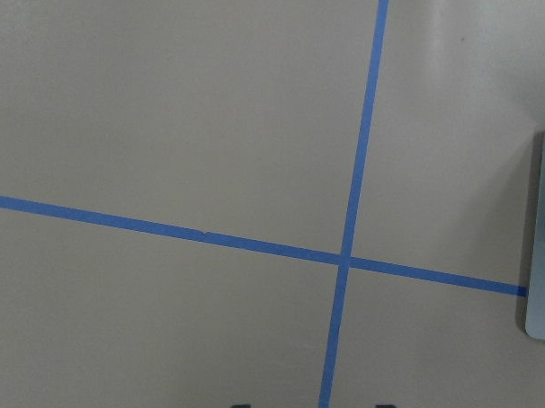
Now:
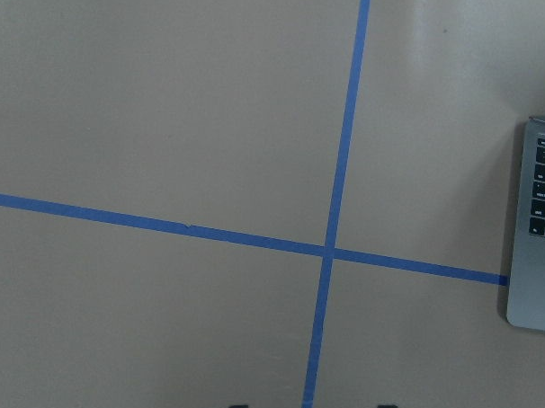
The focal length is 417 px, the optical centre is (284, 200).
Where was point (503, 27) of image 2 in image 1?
[521, 35]
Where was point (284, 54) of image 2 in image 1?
[301, 62]
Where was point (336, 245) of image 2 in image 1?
[352, 254]
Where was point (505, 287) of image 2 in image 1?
[524, 298]
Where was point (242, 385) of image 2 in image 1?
[256, 394]
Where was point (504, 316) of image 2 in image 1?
[522, 328]
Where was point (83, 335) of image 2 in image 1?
[98, 341]
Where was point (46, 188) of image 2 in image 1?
[64, 193]
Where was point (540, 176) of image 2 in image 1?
out of view
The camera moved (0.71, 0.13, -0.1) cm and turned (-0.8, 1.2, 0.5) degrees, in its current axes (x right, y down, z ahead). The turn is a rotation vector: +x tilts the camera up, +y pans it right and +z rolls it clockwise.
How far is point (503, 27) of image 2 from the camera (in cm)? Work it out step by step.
Same point in image 1: (521, 35)
Lens distortion: small
Corrected for the turn = (521, 35) rotated by (0.8, -1.2, -0.5) degrees = (509, 28)
Parallax in x = 509 - 503 = 6 px, too small to triangulate
Estimated depth ~ 45.0 cm
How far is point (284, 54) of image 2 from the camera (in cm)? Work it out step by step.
Same point in image 1: (301, 62)
Lens distortion: small
Corrected for the turn = (301, 62) rotated by (0.8, -1.2, -0.5) degrees = (291, 55)
Parallax in x = 291 - 284 = 7 px, too small to triangulate
Estimated depth ~ 41.0 cm
